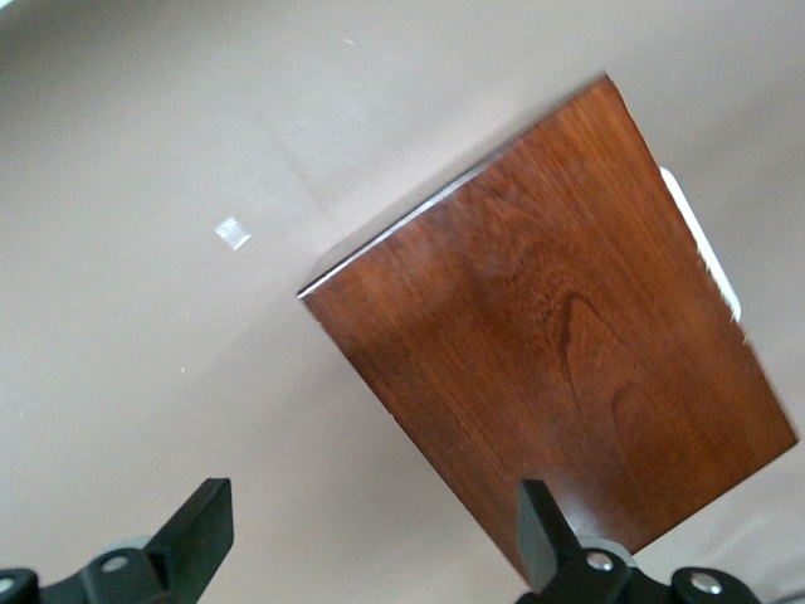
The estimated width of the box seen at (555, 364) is 24.8 cm.
